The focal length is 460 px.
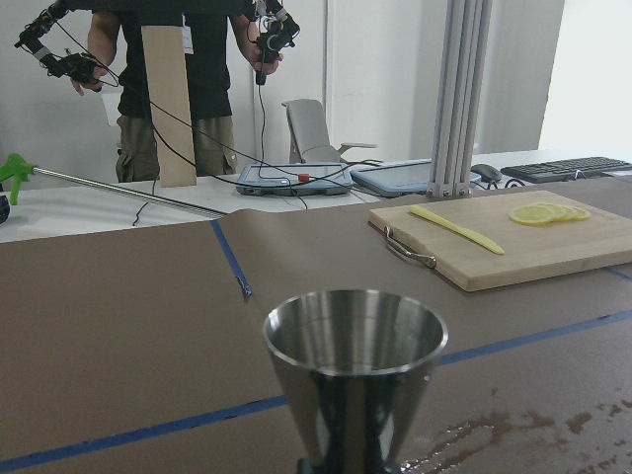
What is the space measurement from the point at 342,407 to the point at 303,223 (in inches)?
20.39

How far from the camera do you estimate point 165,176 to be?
1.203 meters

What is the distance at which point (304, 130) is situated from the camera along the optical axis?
2224 millimetres

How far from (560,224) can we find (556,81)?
2.078 m

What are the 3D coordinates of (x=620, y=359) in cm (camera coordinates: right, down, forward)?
(24.6, 9.7, 36.9)

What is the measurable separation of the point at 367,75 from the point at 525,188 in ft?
6.624

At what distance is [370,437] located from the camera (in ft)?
0.513

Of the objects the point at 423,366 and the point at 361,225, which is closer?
the point at 423,366

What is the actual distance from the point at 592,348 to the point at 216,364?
1.019 feet

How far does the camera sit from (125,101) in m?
1.507

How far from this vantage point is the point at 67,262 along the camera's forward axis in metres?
0.538

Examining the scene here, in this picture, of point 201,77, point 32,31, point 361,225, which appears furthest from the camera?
point 201,77

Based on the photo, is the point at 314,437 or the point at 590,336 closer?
the point at 314,437

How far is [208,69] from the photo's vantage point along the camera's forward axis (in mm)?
1566

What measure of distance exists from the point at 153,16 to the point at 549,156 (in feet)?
4.386

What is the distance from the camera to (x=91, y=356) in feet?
1.216

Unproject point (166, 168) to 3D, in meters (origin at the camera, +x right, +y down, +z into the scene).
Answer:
(-0.390, -0.186, 1.196)

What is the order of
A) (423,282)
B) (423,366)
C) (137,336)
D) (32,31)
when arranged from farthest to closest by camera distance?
1. (32,31)
2. (423,282)
3. (137,336)
4. (423,366)

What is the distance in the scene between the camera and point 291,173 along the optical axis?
1.216m

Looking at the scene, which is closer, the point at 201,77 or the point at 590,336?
the point at 590,336

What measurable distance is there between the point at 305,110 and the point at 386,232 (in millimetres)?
1759

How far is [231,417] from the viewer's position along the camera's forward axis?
310 mm

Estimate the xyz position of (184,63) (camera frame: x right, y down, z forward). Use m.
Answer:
(-0.327, -0.435, 1.136)
